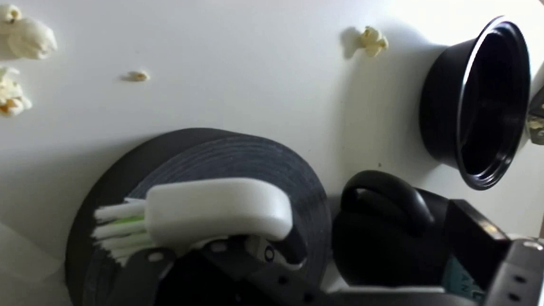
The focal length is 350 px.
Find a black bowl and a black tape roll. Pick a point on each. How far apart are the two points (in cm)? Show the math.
Black bowl: pixel (474, 95), depth ≈ 42.4 cm
Black tape roll: pixel (191, 153), depth ≈ 17.1 cm
Difference in the image plane ≈ 28.9 cm
Depth difference = 42.4 - 17.1 = 25.3 cm
Straight-line distance = sqrt(difference in the image plane^2 + depth difference^2) = sqrt(28.9^2 + 25.3^2) = 38.4 cm
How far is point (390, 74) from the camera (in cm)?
32.5
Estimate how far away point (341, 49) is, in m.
0.28
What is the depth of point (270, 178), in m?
0.20
